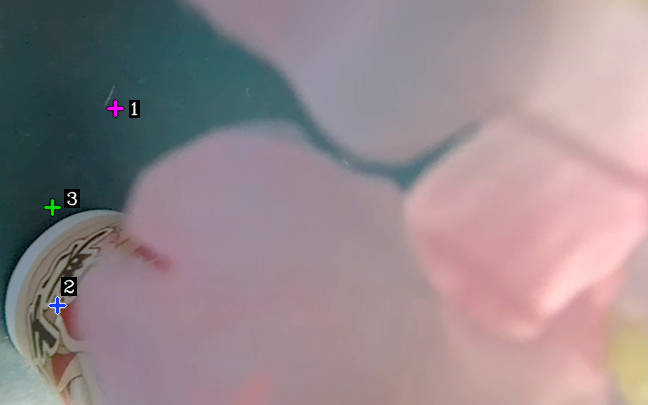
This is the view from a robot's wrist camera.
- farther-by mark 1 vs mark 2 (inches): 1.2
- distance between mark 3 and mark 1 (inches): 1.6
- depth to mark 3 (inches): 7.6
